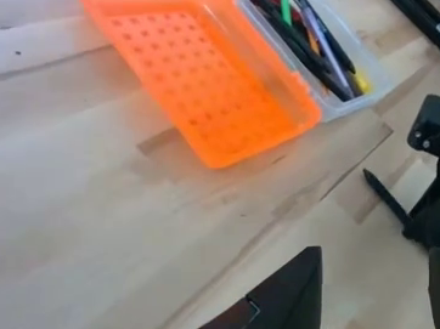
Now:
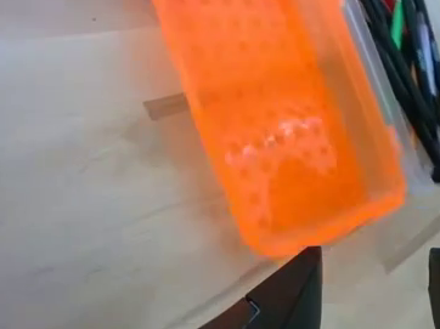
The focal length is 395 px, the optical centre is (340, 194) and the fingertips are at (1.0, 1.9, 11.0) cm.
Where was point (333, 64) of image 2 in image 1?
[241, 44]
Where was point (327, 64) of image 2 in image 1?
[236, 46]
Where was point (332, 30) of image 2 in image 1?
[234, 22]
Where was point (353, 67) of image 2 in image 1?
[255, 41]
